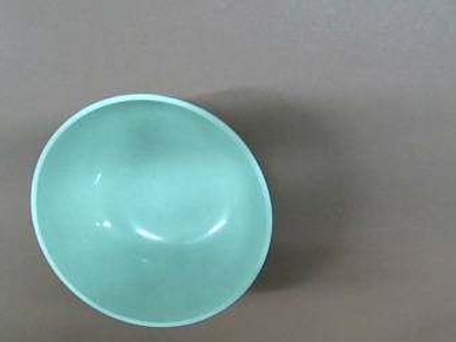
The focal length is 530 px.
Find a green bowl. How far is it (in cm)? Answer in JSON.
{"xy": [151, 213], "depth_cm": 34.4}
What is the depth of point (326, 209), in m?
0.338
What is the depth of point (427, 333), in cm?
35.7
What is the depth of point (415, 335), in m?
0.359
